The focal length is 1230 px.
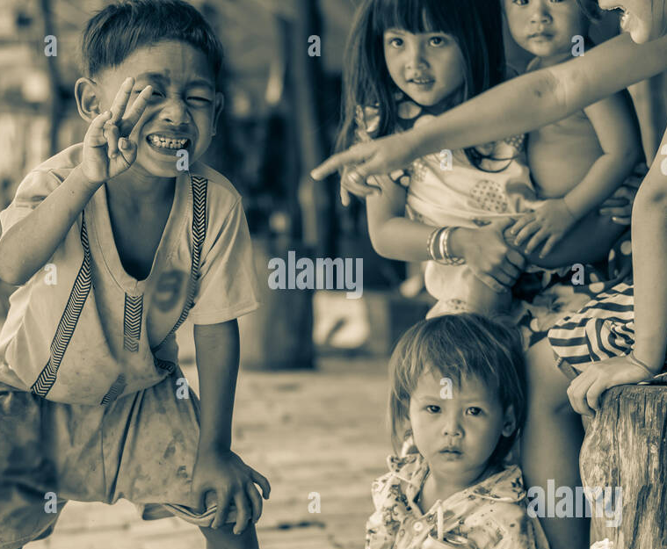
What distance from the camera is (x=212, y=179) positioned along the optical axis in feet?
7.79

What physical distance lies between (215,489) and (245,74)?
14.9 m

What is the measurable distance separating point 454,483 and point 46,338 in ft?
2.83

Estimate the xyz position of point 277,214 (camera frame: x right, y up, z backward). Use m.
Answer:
(-0.47, 0.50, -10.35)

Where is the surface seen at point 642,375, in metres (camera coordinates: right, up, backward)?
(0.54, -0.18, -2.14)

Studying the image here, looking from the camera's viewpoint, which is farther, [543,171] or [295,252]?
[295,252]

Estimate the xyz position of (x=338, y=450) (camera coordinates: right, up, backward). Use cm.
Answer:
(2, -79, -552)

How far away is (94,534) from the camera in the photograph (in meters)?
4.24

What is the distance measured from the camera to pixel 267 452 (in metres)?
5.48

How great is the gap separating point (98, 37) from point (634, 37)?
968 millimetres

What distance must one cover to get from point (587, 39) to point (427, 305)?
541 centimetres

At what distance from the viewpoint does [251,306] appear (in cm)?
239

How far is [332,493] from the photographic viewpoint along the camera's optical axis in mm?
4705

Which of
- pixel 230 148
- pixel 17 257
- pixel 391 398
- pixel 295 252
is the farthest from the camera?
pixel 230 148

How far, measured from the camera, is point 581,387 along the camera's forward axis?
2.22 metres

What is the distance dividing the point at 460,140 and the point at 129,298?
0.70 meters

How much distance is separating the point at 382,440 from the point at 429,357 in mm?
3416

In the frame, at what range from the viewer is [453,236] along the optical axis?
261 centimetres

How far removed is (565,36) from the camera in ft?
8.70

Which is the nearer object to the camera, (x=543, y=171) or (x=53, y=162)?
(x=53, y=162)

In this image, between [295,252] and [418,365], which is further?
[295,252]

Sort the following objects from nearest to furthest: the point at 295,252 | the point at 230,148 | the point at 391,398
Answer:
the point at 391,398 < the point at 295,252 < the point at 230,148

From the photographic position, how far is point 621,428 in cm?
213
